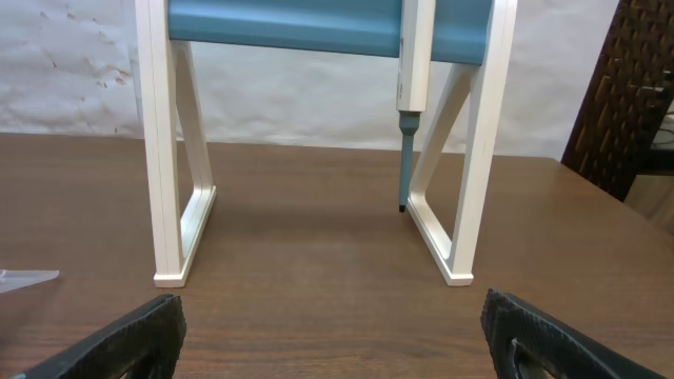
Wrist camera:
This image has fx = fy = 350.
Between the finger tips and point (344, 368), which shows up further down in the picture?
point (344, 368)
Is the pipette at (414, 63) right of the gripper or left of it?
right
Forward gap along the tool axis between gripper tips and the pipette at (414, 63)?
20.6 cm
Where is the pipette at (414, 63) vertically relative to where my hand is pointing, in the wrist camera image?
up: 3.6 cm
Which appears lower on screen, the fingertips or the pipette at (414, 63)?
the fingertips
